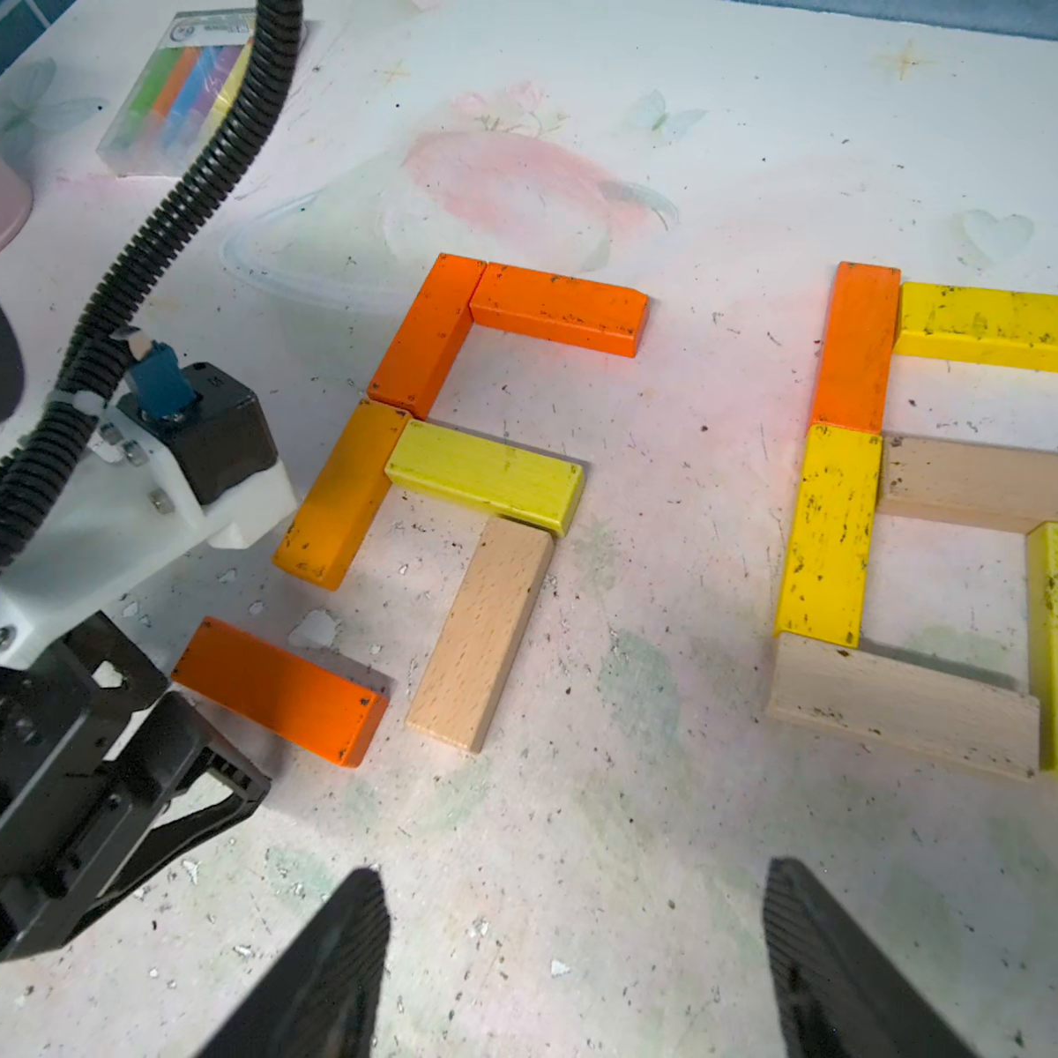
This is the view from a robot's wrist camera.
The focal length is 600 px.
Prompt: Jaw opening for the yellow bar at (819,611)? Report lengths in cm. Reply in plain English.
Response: Side to side, the width of the yellow bar at (819,611) is about 3.0 cm.

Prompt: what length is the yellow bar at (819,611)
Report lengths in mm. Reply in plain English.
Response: Lengthwise, the yellow bar at (819,611) comes in at around 88 mm.

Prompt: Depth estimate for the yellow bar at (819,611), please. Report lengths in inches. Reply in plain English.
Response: The estimated depth of the yellow bar at (819,611) from the camera is 9.1 in.

